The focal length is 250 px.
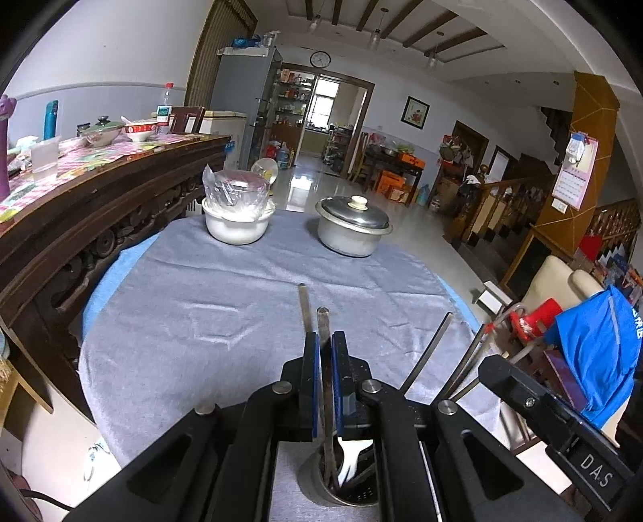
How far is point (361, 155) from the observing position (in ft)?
13.932

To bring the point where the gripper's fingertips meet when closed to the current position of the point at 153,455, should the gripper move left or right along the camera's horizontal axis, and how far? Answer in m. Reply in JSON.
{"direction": "left", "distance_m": 0.046}

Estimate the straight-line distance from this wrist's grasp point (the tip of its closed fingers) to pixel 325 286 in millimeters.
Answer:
390

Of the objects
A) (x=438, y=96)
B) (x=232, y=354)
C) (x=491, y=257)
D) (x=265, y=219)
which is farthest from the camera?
(x=438, y=96)

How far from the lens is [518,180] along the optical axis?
2.409m

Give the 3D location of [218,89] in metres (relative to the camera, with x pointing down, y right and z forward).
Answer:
(-2.188, -1.209, 2.102)

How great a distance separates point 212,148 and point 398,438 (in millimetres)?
951

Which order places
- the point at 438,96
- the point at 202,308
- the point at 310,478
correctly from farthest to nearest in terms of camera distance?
the point at 438,96
the point at 202,308
the point at 310,478

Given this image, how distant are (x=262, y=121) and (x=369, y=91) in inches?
90.96

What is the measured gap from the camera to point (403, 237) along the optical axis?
8.724 feet

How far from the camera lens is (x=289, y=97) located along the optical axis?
3702 mm

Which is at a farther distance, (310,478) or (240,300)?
(240,300)

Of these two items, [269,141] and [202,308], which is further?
[269,141]

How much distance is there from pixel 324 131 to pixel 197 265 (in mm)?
4865

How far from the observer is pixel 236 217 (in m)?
0.502

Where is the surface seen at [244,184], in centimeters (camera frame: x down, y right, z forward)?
(-19.7, -16.5, 49.3)

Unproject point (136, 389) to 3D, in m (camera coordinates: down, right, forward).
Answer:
(0.148, -0.239, 0.227)

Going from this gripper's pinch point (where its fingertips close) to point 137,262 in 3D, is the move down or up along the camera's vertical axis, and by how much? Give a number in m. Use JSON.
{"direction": "up", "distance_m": 0.061}

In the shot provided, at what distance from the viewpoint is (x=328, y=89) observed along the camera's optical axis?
3735 millimetres

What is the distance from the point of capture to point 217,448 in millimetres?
58

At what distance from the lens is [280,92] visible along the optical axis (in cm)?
361.6

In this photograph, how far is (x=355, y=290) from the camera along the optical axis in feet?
1.753

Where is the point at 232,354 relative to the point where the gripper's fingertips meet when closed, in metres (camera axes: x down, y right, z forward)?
(0.080, -0.127, 0.197)

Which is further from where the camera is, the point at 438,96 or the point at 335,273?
the point at 438,96

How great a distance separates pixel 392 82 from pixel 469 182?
2646 mm

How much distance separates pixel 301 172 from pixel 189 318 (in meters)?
4.168

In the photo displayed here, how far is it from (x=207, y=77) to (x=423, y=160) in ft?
13.388
